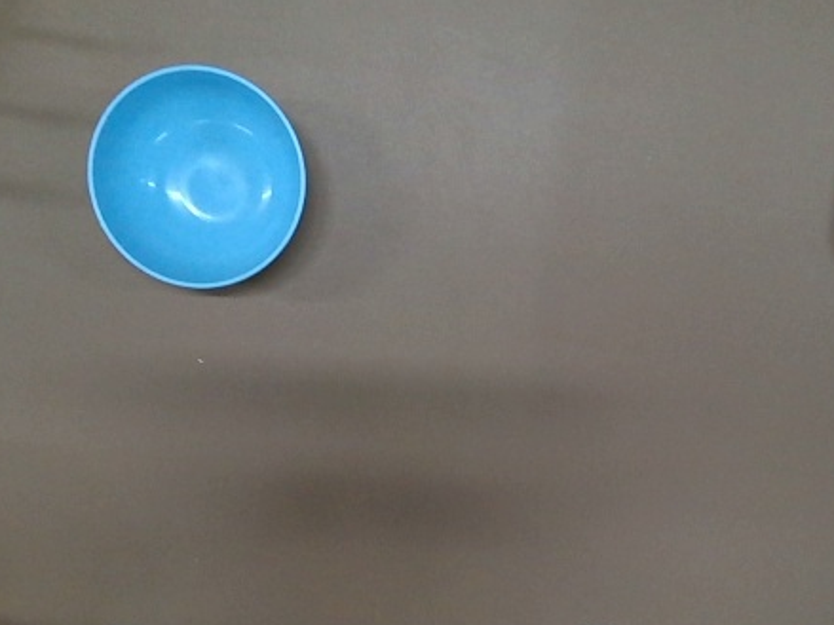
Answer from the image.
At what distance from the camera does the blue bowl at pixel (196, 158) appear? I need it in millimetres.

Approximately 490 mm

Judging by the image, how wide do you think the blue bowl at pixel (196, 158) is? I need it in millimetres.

Approximately 135 mm

